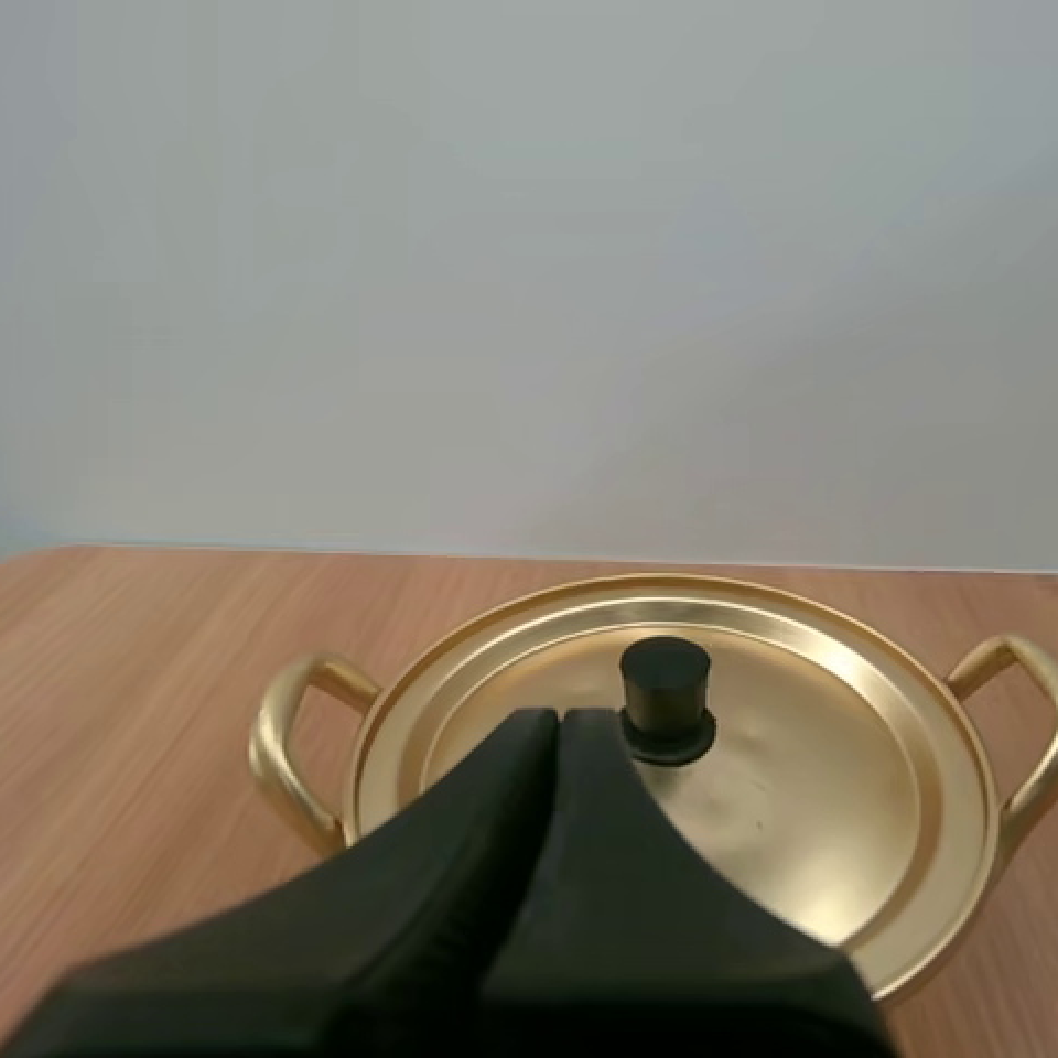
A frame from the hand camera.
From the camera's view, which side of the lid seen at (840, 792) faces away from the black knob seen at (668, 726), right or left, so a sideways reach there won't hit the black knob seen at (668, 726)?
right

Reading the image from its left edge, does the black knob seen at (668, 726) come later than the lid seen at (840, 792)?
no

